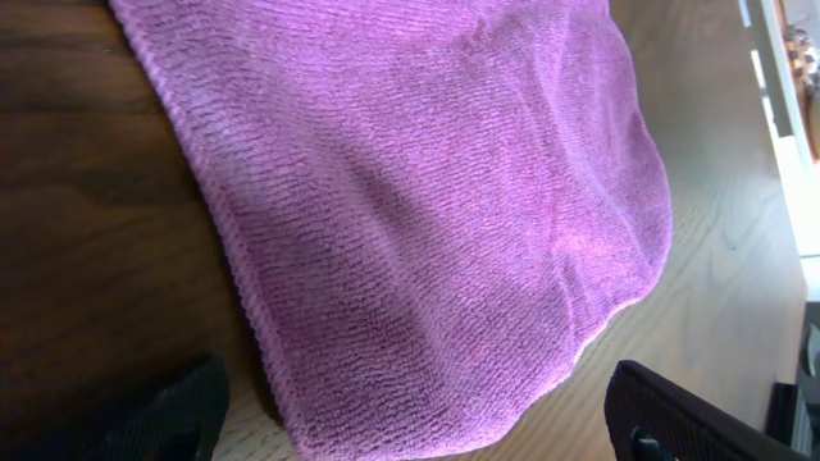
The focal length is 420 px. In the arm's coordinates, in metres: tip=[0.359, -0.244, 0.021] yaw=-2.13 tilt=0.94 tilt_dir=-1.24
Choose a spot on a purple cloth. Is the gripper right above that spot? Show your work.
Purple cloth: pixel (417, 141)
Going straight down, the gripper lands at: (359, 370)
Error right in the image ≈ 0.024 m
Error up in the image ≈ 0.075 m
Image right, in the arm's axes = (cos(yaw), sin(yaw)) = (cos(-2.13), sin(-2.13)) = (-0.531, -0.848)
Image up, in the arm's axes = (-sin(yaw), cos(yaw)) = (0.848, -0.531)
Move = error right · image right + error up · image up = 0.024 · (-0.531, -0.848) + 0.075 · (0.848, -0.531) = (0.051, -0.060) m
Target = tip + move = (0.359, -0.244) + (0.051, -0.060) = (0.410, -0.304) m
Distance to move = √(0.051² + (-0.060)²) = 0.079 m
Lined up (within 0.02 m)? 0.079 ≥ 0.02, so no
